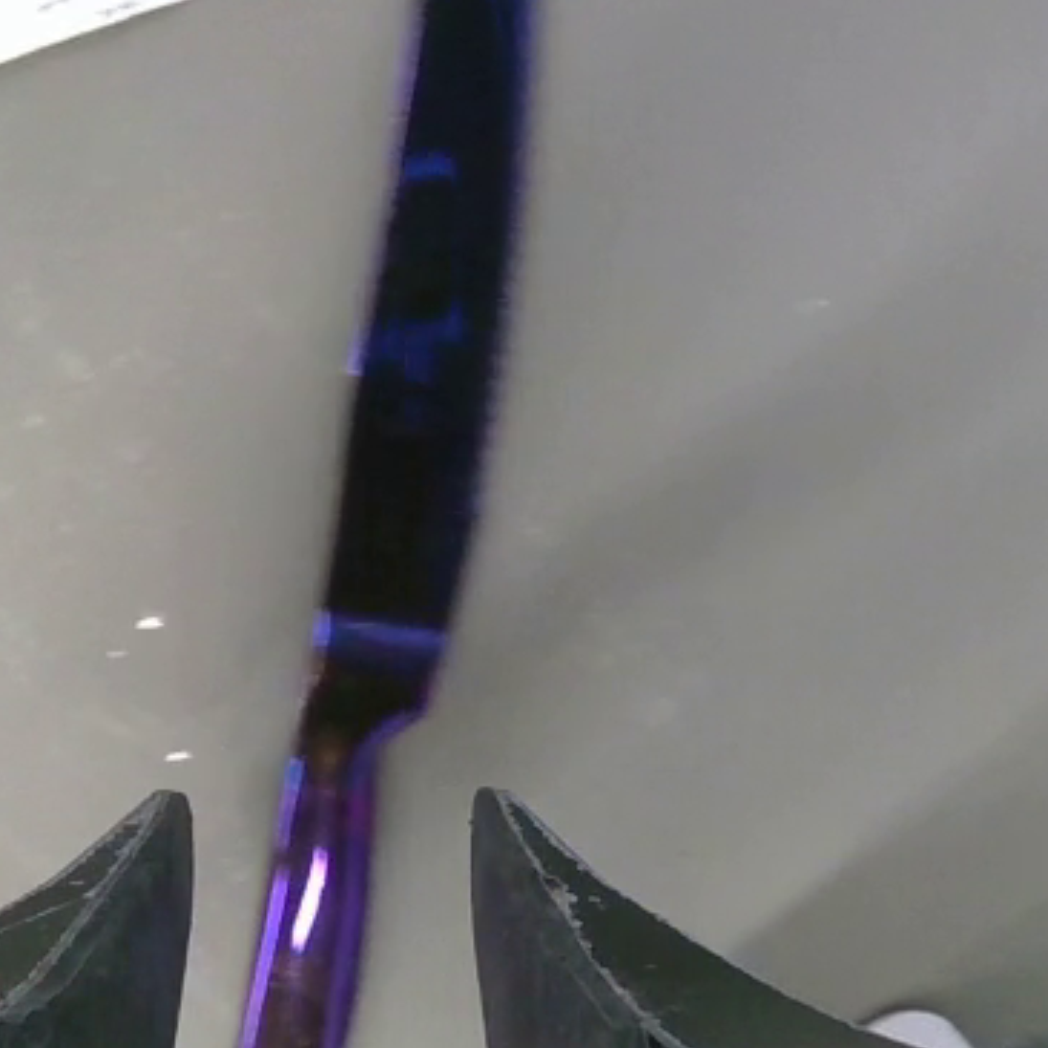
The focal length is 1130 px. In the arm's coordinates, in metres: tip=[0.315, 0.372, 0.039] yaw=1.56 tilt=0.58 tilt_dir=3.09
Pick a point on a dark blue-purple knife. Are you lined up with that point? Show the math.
Dark blue-purple knife: pixel (426, 357)
Where the gripper would land: (328, 758)
Offset right in the image ≈ 0.012 m
Offset up in the image ≈ 0.057 m
Image right, in the arm's axes = (cos(yaw), sin(yaw)) = (cos(1.56), sin(1.56)) = (0.011, 1.000)
Image up, in the arm's axes = (-sin(yaw), cos(yaw)) = (-1.000, 0.011)
Move = offset right × image right + offset up × image up = 0.012 × (0.011, 1.000) + 0.057 × (-1.000, 0.011) = (-0.057, 0.013) m
New position = tip + move = (0.315, 0.372) + (-0.057, 0.013) = (0.258, 0.385) m
Distance to move = √((-0.057)² + 0.013²) = 0.058 m
Lined up (within 0.02 m)? 0.058 ≥ 0.02, so no
